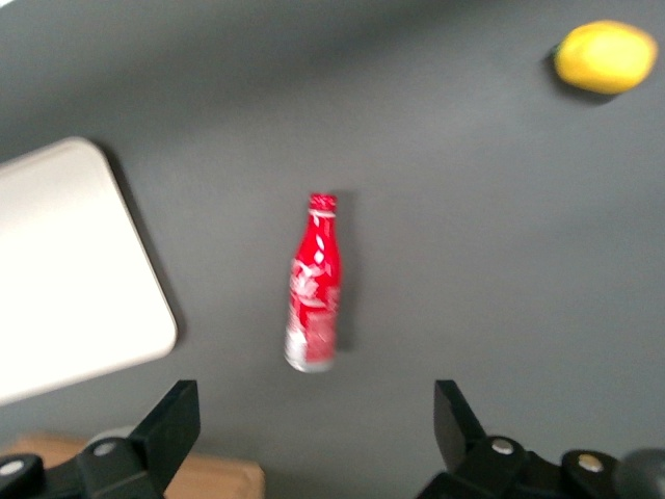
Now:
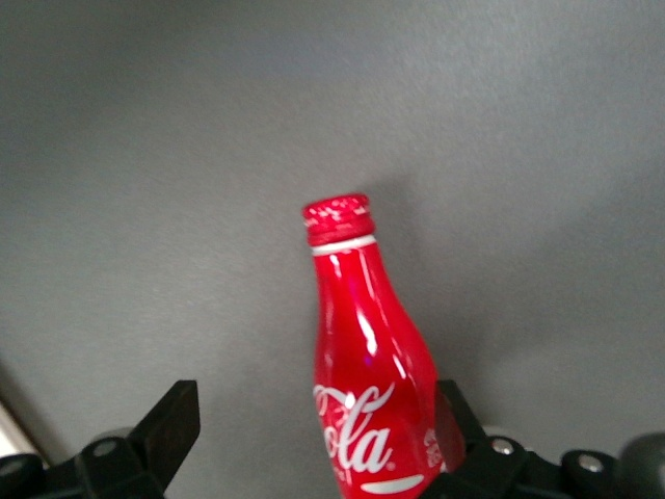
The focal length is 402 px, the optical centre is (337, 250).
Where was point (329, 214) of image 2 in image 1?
[320, 201]
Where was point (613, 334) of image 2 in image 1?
[411, 280]
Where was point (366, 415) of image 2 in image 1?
[313, 277]
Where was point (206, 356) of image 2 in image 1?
[248, 239]
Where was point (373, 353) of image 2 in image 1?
[320, 256]
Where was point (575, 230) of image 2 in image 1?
[410, 237]
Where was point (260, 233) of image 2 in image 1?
[289, 196]
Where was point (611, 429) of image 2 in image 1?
[399, 315]
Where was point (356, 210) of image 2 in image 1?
[331, 203]
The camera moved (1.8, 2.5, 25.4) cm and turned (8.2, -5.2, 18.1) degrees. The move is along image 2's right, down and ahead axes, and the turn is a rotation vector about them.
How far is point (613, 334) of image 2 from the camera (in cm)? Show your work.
Same point in image 1: (411, 280)
Lens distortion: small
Corrected for the turn = (411, 280) rotated by (-8.2, 5.2, -18.1) degrees = (466, 308)
Parallax in x = 466 − 613 = -147 px
Pixels from centre = 466 − 337 = 129 px
Depth = (focal length × move right − pixels from centre × move ahead) ÷ parallax = (402 × 1.8 − 129 × 25.4) ÷ (-147) = (723.6 − 3276.6) ÷ (-147) = -2553 ÷ (-147) = 17.4 cm
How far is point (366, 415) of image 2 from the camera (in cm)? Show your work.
Same point in image 1: (313, 277)
Lens distortion: small
Corrected for the turn = (313, 277) rotated by (-8.2, 5.2, -18.1) degrees = (368, 335)
Parallax in y = 335 − 415 = -80 px
Pixels from centre = 335 − 250 = 85 px
Depth = (focal length × move down − pixels from centre × move ahead) ÷ parallax = (402 × 2.5 − 85 × 25.4) ÷ (-80) = (1005 − 2159) ÷ (-80) = -1154 ÷ (-80) = 14.4 cm
